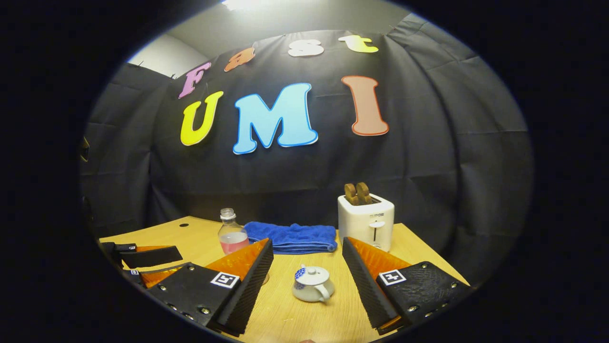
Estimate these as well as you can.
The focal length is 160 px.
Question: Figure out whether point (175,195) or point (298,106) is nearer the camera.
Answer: point (298,106)

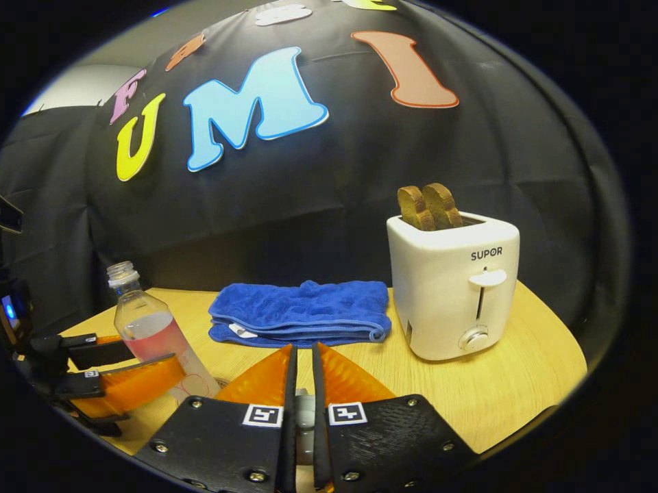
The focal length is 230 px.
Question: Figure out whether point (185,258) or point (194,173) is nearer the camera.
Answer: point (194,173)

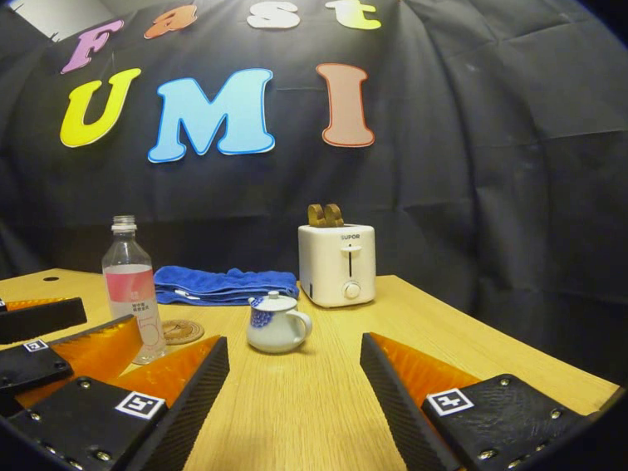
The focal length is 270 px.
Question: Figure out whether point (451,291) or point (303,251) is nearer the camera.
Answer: point (303,251)

